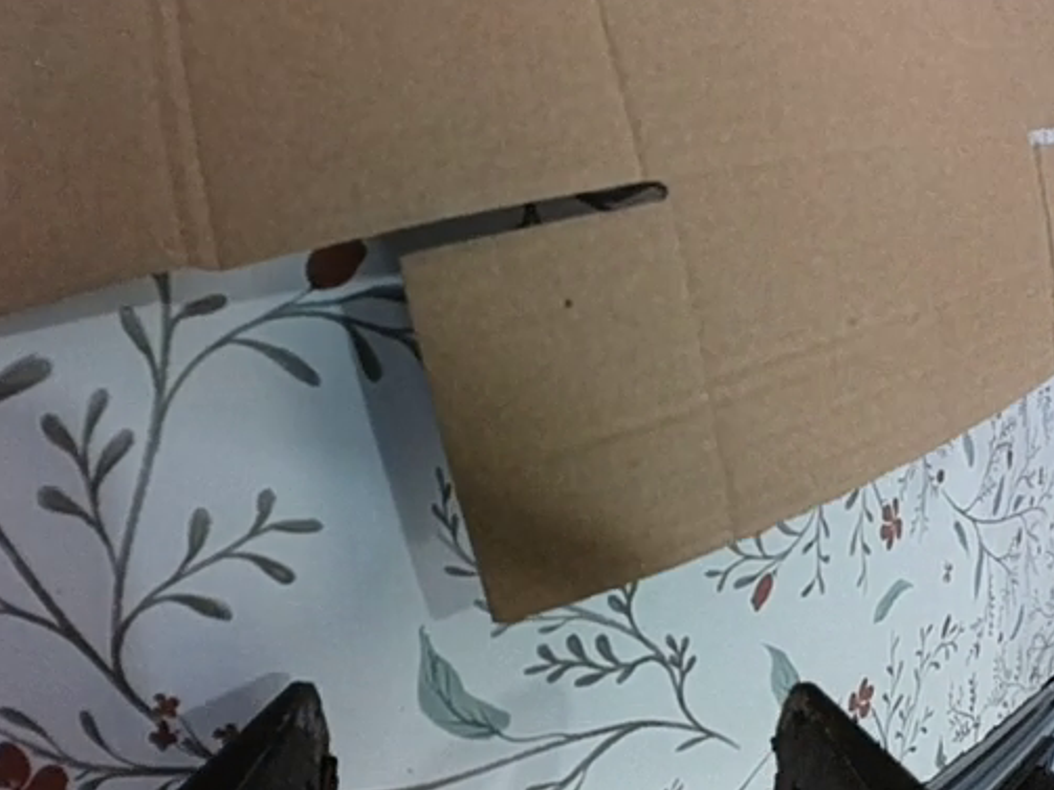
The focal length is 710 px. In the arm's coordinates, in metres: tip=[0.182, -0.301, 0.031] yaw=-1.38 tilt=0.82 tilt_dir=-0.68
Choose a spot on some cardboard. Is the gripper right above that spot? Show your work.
Cardboard: pixel (160, 68)
Where the gripper would land: (446, 670)
Gap right in the picture ≈ -0.053 m
Gap up in the picture ≈ 0.092 m
Picture right, in the arm's axes = (cos(yaw), sin(yaw)) = (cos(-1.38), sin(-1.38)) = (0.190, -0.982)
Picture up, in the arm's axes = (-sin(yaw), cos(yaw)) = (0.982, 0.190)
Move = gap right * picture right + gap up * picture up = -0.053 * (0.190, -0.982) + 0.092 * (0.982, 0.190) = (0.080, 0.070) m
New position = tip + move = (0.182, -0.301) + (0.080, 0.070) = (0.262, -0.231) m
Length of the move = sqrt(0.080^2 + 0.070^2) = 0.106 m
Lined up (within 0.02 m)? 0.106 >= 0.02, so no
